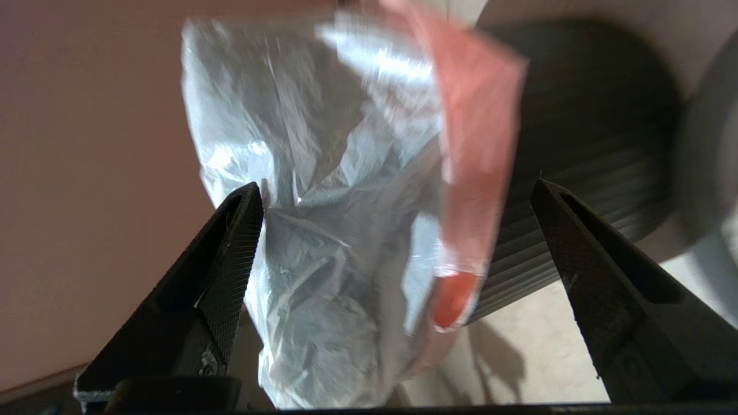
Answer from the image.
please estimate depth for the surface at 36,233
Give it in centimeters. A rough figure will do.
62 cm.
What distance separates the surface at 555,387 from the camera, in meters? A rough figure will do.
0.43 m.
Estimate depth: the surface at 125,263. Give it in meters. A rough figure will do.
0.68 m.
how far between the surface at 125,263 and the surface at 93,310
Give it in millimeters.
108 mm.
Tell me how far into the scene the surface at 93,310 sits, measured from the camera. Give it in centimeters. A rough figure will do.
68 cm.
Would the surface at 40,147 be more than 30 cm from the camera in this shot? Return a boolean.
True
